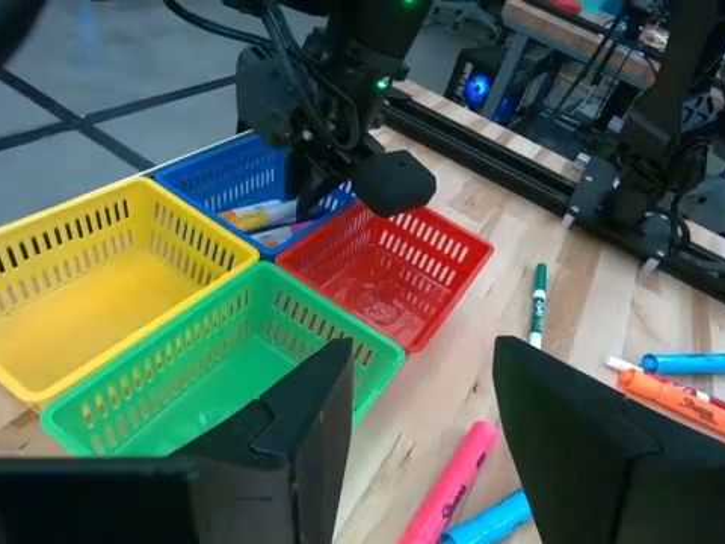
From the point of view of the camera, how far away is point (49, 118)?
1.944 meters

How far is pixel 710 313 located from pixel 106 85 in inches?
97.51

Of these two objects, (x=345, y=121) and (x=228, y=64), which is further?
(x=228, y=64)

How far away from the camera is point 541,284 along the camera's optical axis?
1.512 feet

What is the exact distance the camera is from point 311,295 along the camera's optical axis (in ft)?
1.008

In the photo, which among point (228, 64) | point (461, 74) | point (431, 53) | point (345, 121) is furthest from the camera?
point (431, 53)

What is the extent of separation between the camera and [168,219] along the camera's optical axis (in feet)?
1.146

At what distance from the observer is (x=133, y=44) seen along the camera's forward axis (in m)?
2.639

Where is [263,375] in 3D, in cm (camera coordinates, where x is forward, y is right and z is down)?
(32.0, -6.4, 6.7)

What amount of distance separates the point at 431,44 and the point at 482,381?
3.939 metres

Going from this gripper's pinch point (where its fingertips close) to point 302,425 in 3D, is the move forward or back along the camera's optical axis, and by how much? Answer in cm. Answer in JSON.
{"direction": "back", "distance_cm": 4.2}

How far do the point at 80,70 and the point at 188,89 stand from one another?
0.463m

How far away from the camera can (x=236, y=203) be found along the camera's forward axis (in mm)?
441

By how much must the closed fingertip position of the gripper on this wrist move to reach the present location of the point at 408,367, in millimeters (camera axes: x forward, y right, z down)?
(250, 19, 51)

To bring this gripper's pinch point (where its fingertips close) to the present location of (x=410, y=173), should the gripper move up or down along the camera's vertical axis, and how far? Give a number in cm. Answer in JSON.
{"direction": "up", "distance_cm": 9.0}

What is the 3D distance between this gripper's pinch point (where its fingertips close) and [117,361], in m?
0.190

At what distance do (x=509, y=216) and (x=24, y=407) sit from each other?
1.562 ft

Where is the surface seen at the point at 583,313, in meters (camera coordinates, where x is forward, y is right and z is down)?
(0.459, 0.213, 0.040)

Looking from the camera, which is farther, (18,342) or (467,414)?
(467,414)

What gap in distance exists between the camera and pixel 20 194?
1.597 m

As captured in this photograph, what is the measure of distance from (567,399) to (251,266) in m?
0.258

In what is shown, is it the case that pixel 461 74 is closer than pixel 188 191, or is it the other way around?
pixel 188 191

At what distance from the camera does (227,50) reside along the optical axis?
9.498ft

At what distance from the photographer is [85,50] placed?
8.048ft

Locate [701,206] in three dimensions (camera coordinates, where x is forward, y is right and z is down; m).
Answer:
(2.660, 1.914, -0.371)

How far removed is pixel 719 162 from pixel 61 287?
3.588 metres

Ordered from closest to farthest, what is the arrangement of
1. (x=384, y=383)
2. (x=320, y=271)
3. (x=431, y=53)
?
(x=384, y=383) < (x=320, y=271) < (x=431, y=53)
